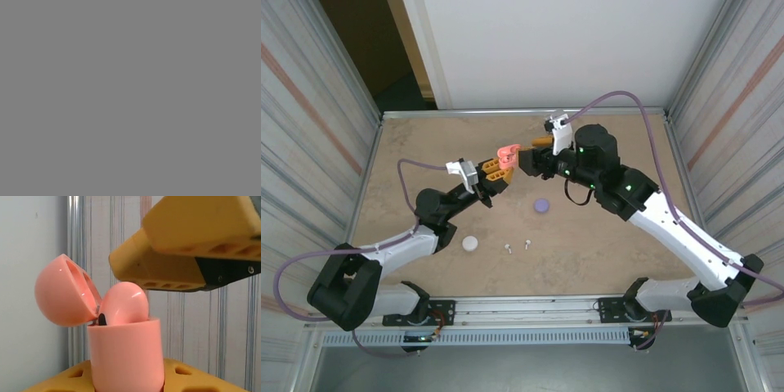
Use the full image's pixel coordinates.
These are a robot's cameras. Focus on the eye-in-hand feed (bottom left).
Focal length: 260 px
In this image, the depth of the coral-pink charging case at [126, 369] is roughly 0.071 m.
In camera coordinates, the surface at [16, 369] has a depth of 0.771 m.
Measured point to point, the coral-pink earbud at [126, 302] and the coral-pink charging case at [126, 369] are 0.019 m apart.
